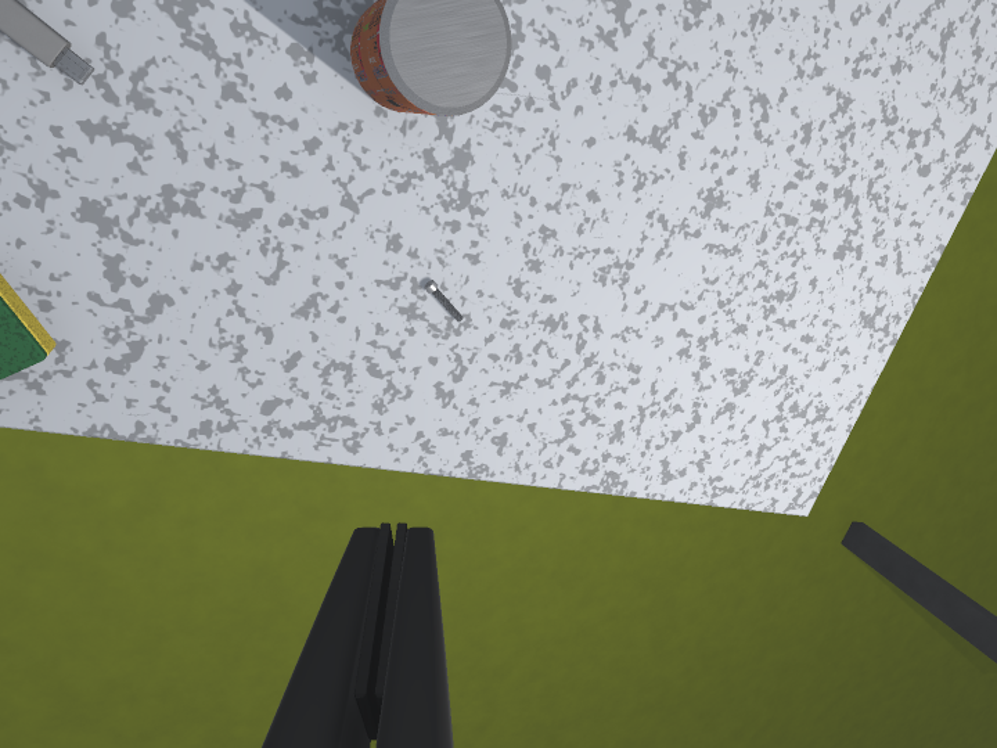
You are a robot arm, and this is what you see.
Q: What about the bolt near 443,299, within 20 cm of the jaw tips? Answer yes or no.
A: no
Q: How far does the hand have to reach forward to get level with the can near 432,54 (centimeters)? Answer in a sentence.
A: Along the gripper's pointing direction, the can near 432,54 lies ahead of the fingertips by 26.7 cm.
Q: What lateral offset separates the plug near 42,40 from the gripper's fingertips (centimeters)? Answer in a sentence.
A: The lateral shift required before the jaws line up with the plug near 42,40 is 22.4 cm left.
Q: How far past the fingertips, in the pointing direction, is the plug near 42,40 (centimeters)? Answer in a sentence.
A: Ignoring sideways offset, the plug near 42,40 is ahead of the fingertips along the approach axis by 31.4 cm.
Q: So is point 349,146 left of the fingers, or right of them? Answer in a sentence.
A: With the gripper as reference, point 349,146 sits to the left.
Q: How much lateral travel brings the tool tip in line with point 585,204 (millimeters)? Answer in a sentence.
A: In the left-right direction, point 585,204 is displaced from the claw by 89 mm right.
